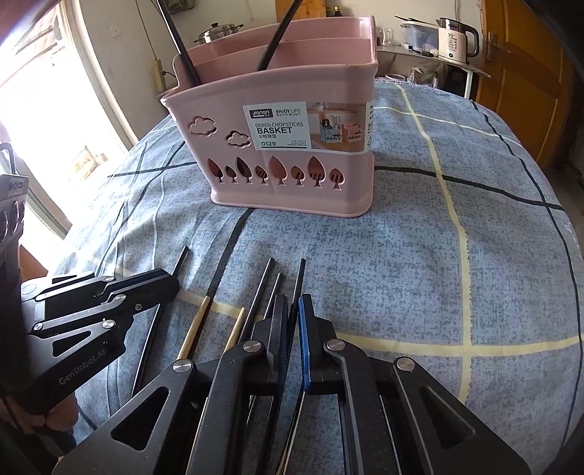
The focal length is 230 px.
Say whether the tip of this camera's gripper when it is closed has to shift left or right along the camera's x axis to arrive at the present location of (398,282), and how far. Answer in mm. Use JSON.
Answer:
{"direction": "right", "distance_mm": 65}

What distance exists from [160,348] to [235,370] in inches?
3.92

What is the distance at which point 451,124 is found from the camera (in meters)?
0.227

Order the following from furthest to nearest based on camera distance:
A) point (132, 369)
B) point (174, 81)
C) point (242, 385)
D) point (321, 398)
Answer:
point (174, 81) > point (132, 369) > point (321, 398) > point (242, 385)

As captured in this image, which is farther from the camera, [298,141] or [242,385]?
[298,141]

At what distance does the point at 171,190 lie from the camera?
22.4 cm

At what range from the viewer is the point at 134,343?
0.129 m

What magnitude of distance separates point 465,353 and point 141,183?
37.8 cm

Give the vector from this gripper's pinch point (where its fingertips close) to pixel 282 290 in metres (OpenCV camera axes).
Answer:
(-0.006, -0.009, 0.008)

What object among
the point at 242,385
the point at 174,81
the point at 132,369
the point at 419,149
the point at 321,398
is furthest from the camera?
the point at 174,81

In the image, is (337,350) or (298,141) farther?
(298,141)

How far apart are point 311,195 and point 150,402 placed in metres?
0.155

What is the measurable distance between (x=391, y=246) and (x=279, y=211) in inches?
3.53

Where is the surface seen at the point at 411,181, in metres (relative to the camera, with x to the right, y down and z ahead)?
(0.106, -0.056, 0.170)

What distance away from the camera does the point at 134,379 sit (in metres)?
0.113

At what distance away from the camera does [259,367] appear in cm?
7.1

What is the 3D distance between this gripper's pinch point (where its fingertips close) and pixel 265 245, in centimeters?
5.1

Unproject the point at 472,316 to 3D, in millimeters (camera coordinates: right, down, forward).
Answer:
(112, 44, 100)

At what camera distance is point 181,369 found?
0.063 meters

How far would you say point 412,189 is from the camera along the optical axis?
6.48 inches

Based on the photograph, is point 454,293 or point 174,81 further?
point 174,81

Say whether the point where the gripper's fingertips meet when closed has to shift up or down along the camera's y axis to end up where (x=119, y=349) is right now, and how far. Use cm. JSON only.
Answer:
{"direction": "down", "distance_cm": 1.8}

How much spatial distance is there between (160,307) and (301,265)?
109 mm

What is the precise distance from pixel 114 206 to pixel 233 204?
205 mm

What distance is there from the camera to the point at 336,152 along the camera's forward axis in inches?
4.93

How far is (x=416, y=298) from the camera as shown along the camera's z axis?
0.117m

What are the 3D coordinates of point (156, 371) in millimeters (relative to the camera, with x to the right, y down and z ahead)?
(-93, 86, 116)
